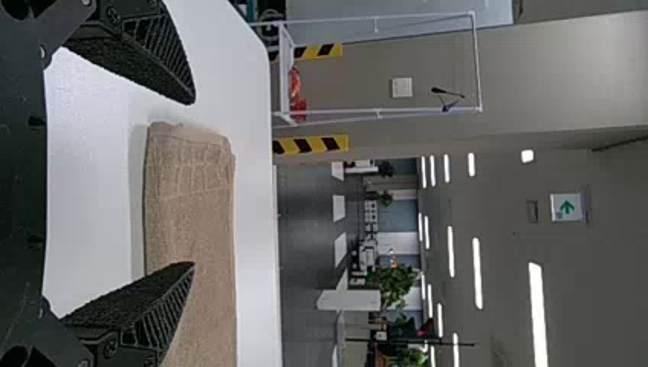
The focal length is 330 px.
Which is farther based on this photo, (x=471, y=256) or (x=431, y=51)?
(x=471, y=256)

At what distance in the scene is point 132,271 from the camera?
278 mm

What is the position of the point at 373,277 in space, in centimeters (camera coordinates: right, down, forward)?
(131.3, 252.9, 876.8)

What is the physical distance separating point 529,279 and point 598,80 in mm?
2772

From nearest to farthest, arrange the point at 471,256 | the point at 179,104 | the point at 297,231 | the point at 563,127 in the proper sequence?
the point at 179,104 < the point at 563,127 < the point at 297,231 < the point at 471,256

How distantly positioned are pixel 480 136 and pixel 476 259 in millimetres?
4659

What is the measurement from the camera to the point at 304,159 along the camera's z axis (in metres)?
2.585

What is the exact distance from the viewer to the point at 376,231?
12.258m

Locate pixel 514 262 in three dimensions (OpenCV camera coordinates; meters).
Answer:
(2.505, 1.056, 4.331)

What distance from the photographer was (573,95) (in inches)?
75.24

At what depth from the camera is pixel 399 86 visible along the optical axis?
2102mm

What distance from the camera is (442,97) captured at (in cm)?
205.9

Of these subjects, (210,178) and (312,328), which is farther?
(312,328)

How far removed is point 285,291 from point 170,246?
3.323 m

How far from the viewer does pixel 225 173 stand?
423 millimetres

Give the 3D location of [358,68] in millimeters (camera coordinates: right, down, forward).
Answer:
(225, -749, 2170)

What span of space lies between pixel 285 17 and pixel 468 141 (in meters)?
1.507

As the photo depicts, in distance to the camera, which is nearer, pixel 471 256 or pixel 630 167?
pixel 630 167

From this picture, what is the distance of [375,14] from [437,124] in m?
0.844

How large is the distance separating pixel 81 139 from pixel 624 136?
9.217 ft

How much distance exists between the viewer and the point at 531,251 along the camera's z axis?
3.801 m

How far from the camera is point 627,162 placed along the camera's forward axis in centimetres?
226.9

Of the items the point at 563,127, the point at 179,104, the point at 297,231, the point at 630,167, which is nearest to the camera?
the point at 179,104
